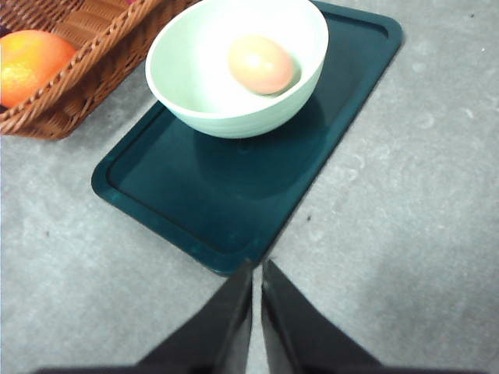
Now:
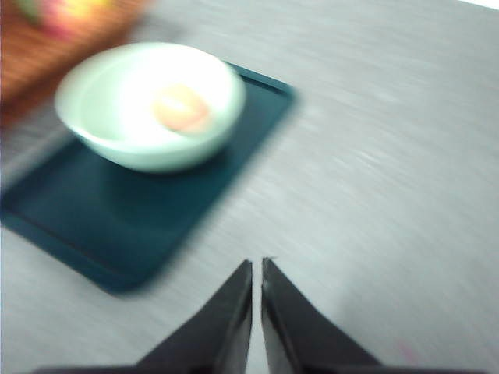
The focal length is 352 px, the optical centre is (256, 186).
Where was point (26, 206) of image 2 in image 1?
[130, 184]
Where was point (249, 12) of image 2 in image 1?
out of view
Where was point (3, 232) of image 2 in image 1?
[112, 210]
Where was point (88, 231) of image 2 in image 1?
[189, 208]
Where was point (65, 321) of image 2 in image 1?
[175, 300]
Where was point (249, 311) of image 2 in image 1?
on the gripper
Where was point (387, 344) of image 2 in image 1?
out of view
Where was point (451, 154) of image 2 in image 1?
out of view
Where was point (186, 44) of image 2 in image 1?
out of view
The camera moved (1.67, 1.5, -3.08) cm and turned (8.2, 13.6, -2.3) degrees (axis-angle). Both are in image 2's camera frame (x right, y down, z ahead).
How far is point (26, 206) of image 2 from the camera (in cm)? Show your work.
Same point in image 1: (130, 184)
Lens distortion: small
Corrected for the turn = (130, 184) rotated by (-8.2, -13.6, 2.3) degrees = (22, 230)
Parallax in y = 230 − 206 = 24 px
Pixels from centre = 230 − 186 = 44 px
Depth = (focal length × move down − pixels from centre × move ahead) / parallax = (352 × 1.5 − 44 × (-3.08)) / 24 = (528 − (-135.52)) / 24 = 663.52 / 24 = 27.6 cm
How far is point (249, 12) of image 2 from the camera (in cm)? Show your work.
Same point in image 1: out of view, so can't triangulate
Depth ≈ 49.0 cm
